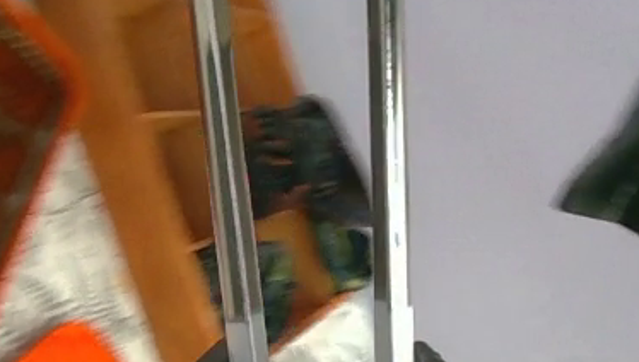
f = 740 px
I'd like the distance from the camera to the surface at (58,315). I need it in mm.

around 400 millimeters

Which one is more distant from the lens: the surface at (130,134) or the surface at (192,185)?

the surface at (192,185)

Estimate how far from the lens the surface at (586,55) is. I need it in mm.

around 751 millimeters

